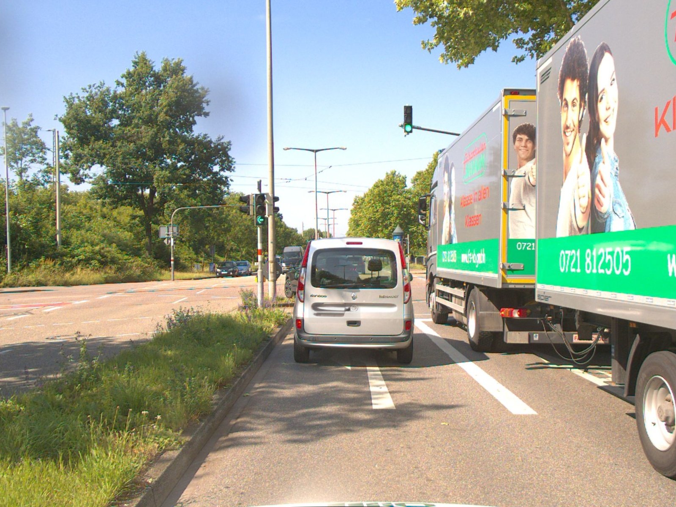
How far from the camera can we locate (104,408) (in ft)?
19.2

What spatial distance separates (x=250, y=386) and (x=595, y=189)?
177 inches

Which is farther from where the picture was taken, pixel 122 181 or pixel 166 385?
pixel 122 181

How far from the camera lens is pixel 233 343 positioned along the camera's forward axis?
10121mm

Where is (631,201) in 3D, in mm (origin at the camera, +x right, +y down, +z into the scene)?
(2308, -393, 5346)

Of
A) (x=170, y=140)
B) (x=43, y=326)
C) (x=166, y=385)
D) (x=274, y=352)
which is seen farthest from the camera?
(x=170, y=140)

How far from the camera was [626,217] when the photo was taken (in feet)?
17.9

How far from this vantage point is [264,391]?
779cm

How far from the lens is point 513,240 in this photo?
9.21 m

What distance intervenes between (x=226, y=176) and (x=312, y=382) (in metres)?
67.8

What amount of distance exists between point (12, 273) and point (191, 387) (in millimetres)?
39564

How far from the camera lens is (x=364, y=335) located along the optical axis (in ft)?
30.3

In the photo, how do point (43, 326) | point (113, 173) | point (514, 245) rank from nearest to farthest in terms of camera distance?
point (514, 245) < point (43, 326) < point (113, 173)

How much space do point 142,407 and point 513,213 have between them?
18.3 ft

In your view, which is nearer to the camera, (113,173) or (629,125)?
(629,125)

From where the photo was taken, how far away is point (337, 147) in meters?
58.1

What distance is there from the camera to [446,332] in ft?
46.5

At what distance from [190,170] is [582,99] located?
67.4 m

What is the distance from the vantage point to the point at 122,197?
69.5 m

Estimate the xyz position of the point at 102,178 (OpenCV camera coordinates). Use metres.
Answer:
(-21.52, -6.59, 62.66)

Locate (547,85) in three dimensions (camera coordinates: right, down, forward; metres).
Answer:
(2.30, -1.75, 7.43)

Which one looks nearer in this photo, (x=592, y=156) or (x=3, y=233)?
(x=592, y=156)

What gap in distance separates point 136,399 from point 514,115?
6176 millimetres
